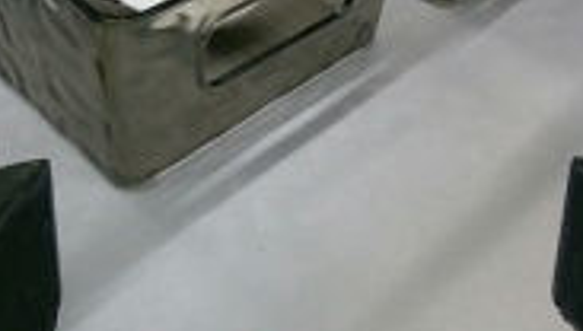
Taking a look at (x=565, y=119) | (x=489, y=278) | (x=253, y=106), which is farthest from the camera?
(x=565, y=119)

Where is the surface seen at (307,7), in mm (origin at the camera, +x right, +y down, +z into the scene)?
(7, -77, 335)

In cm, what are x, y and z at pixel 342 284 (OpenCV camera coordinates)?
(1.7, 4.0, 23.5)

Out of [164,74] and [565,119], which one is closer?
[164,74]

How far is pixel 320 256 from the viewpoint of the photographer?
24.2 centimetres

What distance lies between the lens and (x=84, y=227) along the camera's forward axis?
0.24 meters

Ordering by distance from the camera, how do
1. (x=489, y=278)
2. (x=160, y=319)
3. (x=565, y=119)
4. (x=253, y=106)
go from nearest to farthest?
(x=160, y=319), (x=489, y=278), (x=253, y=106), (x=565, y=119)

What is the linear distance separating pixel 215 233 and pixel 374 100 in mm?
99

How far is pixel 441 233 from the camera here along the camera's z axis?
0.25 meters

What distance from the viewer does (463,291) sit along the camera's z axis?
0.783 ft

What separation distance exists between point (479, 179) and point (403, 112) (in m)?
0.04

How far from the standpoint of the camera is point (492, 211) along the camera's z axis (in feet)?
0.87

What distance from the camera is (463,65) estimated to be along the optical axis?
1.063ft

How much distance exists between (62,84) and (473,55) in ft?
0.63

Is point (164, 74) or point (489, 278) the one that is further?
point (489, 278)

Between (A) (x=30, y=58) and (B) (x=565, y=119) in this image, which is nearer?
(A) (x=30, y=58)

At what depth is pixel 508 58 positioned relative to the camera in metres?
0.33

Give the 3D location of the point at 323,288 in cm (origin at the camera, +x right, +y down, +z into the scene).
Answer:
(1.0, 4.1, 23.3)

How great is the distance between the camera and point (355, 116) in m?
0.29

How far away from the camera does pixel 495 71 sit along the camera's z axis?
1.060 ft

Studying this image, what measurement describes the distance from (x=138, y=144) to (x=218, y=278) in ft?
0.17

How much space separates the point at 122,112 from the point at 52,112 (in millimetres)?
52

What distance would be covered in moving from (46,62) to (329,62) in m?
0.12
